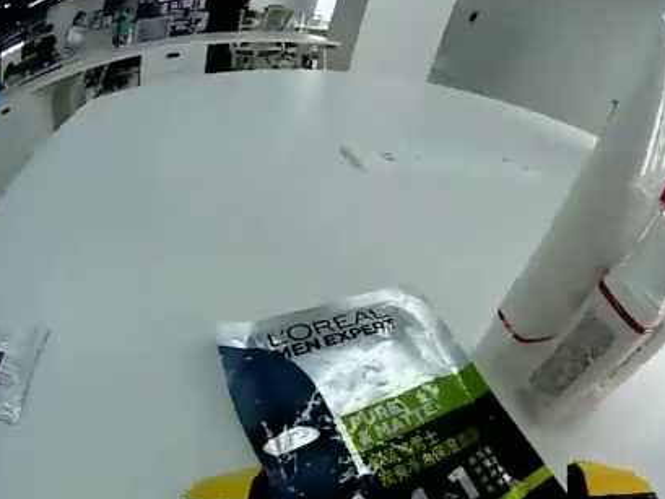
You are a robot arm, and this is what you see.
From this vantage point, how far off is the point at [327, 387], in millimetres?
About 142 mm from the camera.
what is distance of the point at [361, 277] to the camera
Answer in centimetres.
About 20.5 cm from the camera.
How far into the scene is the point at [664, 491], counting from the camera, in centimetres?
The point at [664, 491] sits about 8.7 cm away.
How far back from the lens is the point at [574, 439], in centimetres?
Roughly 12.3 cm.
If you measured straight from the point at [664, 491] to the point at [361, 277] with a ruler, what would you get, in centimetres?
23.6 cm
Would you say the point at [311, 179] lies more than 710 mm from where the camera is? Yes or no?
no
